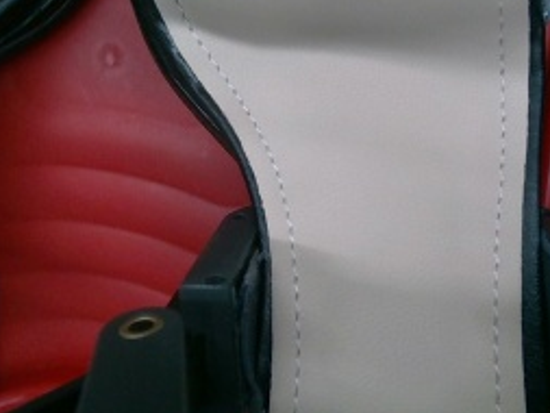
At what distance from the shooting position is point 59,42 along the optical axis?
0.142 meters

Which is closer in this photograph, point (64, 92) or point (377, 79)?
point (377, 79)

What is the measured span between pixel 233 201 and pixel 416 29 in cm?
8.8

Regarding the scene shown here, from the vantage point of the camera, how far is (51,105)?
0.149 metres

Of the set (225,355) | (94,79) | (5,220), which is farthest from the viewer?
(5,220)

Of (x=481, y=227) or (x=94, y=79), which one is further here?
(x=94, y=79)

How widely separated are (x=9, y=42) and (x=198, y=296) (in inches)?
4.42

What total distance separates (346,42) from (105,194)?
0.107 metres

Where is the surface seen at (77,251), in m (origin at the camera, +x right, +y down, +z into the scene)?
(-0.063, 0.014, 0.164)

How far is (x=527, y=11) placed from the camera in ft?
0.216

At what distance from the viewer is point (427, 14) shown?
0.221 ft

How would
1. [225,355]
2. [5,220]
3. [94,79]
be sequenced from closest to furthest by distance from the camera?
[225,355] → [94,79] → [5,220]

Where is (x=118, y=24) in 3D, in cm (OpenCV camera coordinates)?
(-4.2, -5.0, 13.7)

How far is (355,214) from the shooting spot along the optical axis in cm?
6.9

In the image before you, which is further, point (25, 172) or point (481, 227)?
point (25, 172)

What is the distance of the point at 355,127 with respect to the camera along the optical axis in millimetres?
71

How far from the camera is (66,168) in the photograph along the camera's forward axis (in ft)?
0.509

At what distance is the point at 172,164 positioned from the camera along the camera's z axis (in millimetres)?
147

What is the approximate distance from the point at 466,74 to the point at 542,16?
0.016 m

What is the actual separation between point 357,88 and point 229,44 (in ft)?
0.072

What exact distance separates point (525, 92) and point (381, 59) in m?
0.022

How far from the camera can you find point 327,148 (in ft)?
0.234

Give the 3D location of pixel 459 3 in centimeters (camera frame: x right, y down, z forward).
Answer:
(2.7, -3.0, 6.6)
